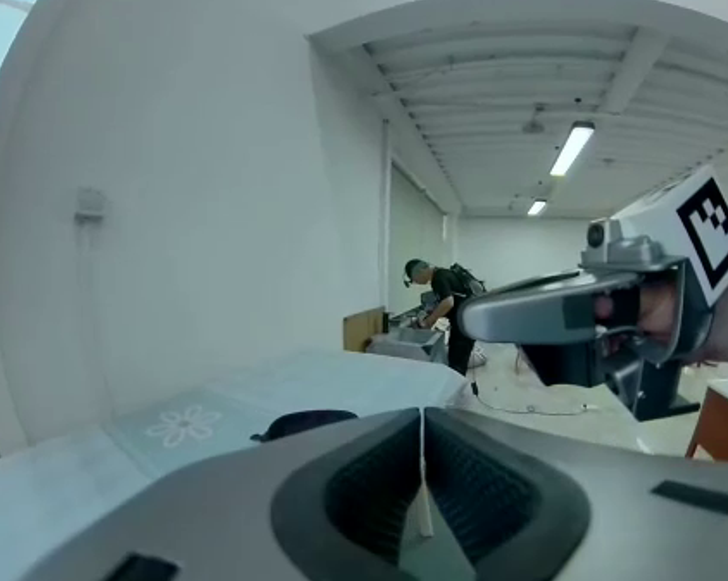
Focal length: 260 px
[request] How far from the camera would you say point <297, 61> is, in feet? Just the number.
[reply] 3.6
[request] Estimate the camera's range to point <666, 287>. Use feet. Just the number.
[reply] 0.3
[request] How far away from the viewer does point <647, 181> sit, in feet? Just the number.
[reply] 7.0
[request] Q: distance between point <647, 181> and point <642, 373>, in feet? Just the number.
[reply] 14.8
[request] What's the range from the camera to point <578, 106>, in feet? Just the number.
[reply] 4.7
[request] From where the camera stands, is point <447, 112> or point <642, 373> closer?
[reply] point <642, 373>
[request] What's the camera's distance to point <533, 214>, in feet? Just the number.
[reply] 13.2
